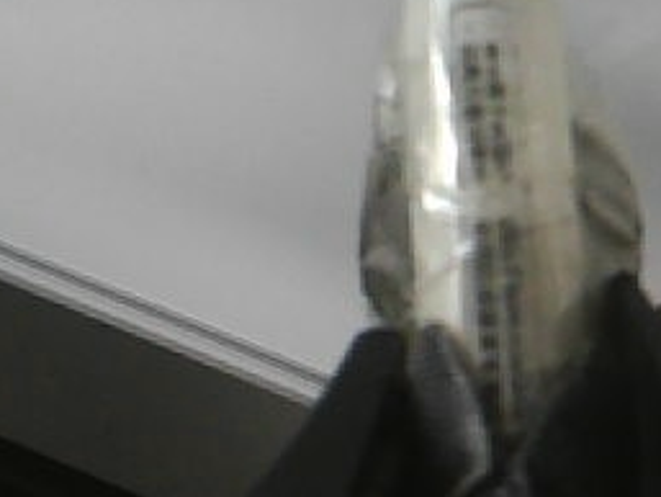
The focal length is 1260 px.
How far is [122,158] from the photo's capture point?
0.290 m

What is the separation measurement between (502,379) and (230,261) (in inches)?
8.30

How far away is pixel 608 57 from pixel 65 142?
0.459 feet

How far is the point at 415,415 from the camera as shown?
0.099 meters

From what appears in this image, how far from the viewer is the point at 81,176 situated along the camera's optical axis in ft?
0.998

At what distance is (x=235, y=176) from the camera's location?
27.6 cm

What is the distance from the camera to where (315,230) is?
0.280m

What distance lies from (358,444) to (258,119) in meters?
0.169

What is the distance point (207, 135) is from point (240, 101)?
1.8cm

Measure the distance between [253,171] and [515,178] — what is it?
165 mm

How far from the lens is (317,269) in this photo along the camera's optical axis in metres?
0.294

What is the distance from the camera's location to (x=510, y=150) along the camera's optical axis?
0.364ft

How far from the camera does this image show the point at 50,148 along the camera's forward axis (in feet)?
0.985

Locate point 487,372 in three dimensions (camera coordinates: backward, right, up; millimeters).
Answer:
(-102, 12, -10)

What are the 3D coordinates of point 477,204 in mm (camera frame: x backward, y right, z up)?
(-110, 13, 4)

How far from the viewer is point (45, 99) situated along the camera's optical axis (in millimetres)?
282

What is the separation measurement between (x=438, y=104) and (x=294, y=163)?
149 millimetres

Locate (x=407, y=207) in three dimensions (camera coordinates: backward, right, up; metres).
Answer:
(-0.118, 0.007, 0.004)
